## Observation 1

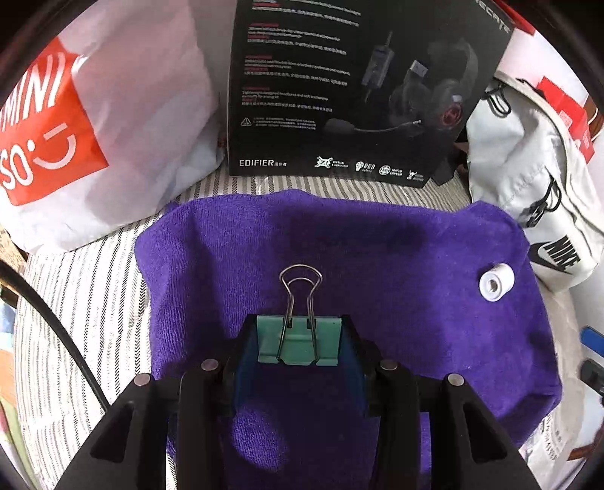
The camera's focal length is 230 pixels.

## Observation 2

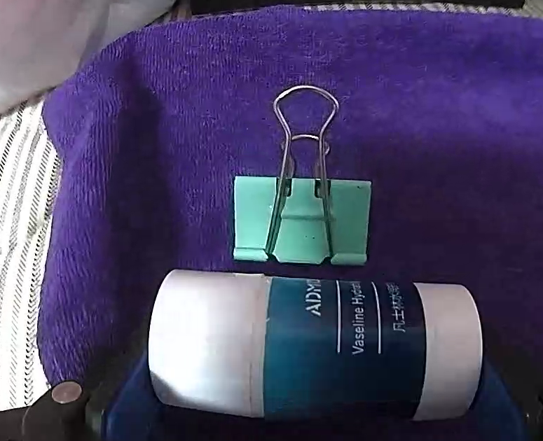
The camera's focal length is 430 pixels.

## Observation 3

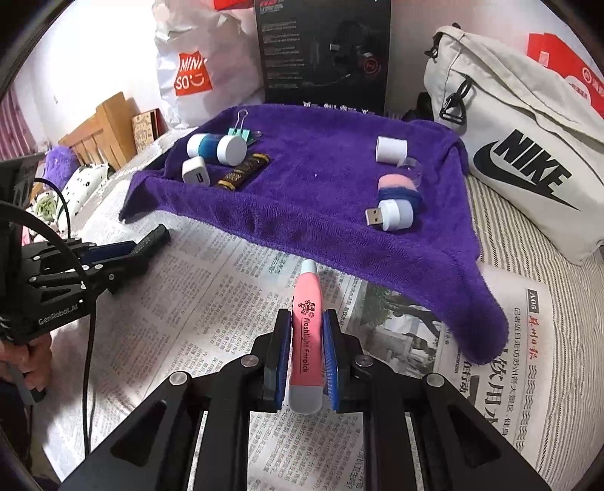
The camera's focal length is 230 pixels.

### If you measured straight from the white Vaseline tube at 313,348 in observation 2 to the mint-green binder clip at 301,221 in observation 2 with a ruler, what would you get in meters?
0.05 meters

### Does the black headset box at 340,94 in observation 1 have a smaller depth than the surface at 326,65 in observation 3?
yep

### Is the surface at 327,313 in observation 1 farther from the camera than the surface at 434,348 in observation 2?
yep

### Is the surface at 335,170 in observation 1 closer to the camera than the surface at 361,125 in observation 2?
nope

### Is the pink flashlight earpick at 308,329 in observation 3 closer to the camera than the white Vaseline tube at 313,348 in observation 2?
nope

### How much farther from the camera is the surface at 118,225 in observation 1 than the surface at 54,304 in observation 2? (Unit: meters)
0.03 meters

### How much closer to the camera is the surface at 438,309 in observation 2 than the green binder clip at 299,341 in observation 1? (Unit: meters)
0.02 meters

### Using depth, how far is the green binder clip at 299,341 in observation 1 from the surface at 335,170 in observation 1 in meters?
0.15 meters

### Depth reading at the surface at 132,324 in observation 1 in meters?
0.12 meters

